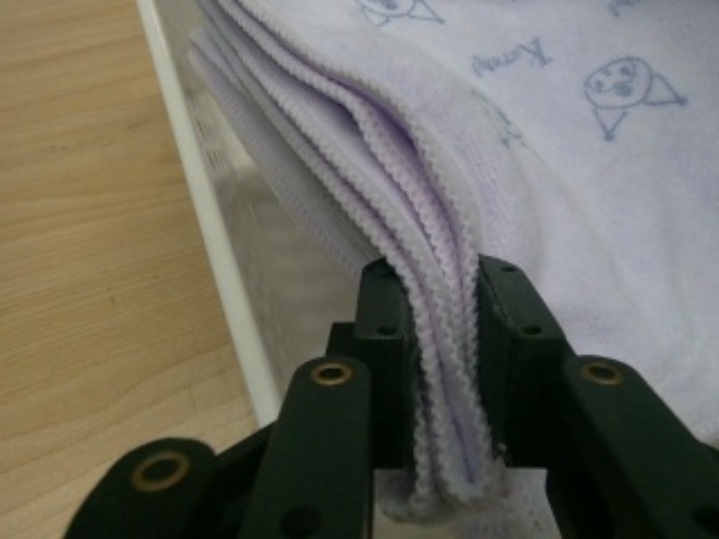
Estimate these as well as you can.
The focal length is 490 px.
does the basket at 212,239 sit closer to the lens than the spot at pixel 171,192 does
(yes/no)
Yes

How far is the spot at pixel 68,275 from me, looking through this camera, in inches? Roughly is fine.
9 in

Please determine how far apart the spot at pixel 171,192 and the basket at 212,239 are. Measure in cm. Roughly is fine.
14 cm

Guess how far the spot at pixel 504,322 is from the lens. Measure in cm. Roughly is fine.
8 cm

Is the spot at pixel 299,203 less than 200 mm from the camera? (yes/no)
Yes

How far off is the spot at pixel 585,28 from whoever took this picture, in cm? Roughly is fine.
16 cm

